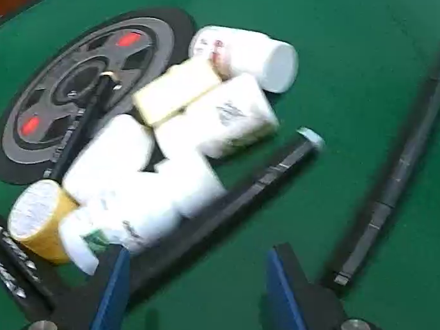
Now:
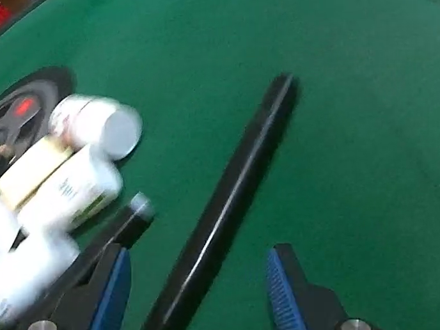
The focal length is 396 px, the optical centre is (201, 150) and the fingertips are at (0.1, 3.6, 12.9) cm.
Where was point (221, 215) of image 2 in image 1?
[409, 157]
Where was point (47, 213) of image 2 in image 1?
[198, 134]
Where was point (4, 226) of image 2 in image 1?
[134, 145]
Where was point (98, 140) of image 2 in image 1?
[259, 69]
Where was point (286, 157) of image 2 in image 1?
out of view
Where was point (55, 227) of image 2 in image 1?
[205, 151]
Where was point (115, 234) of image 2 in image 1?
[285, 164]
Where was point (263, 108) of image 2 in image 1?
[435, 66]
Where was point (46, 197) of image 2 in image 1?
[196, 118]
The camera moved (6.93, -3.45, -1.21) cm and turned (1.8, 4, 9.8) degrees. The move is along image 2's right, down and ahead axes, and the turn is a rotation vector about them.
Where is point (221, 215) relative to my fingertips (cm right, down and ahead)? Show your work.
Same point in image 1: (409, 157)
Lens distortion: too large to triangulate
Depth by eye ≈ 16.8 cm
Right of the camera = (x − centre x) × depth ÷ focal length = (221 − 201) × 16.8 ÷ 396 = 0.8 cm
Down from the camera = (y − centre y) × depth ÷ focal length = (215 − 150) × 16.8 ÷ 396 = 2.8 cm
Offset = (right, down, depth) − fingertips = (0.8, 2.8, 16.8) − (0.1, 3.6, 12.9) = (0.7, -0.8, 3.9) cm
Is that point where the fingertips would close? no
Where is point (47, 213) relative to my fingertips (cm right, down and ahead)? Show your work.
Same point in image 1: (198, 134)
Lens distortion: too large to triangulate
Depth by eye ≈ 20.6 cm
Right of the camera ≈ -8.5 cm
Down from the camera ≈ 3.5 cm
Offset = (right, down, depth) − fingertips = (-8.5, 3.5, 20.6) − (0.1, 3.6, 12.9) = (-8.6, -0.1, 7.7) cm
Is that point where the fingertips would close? no
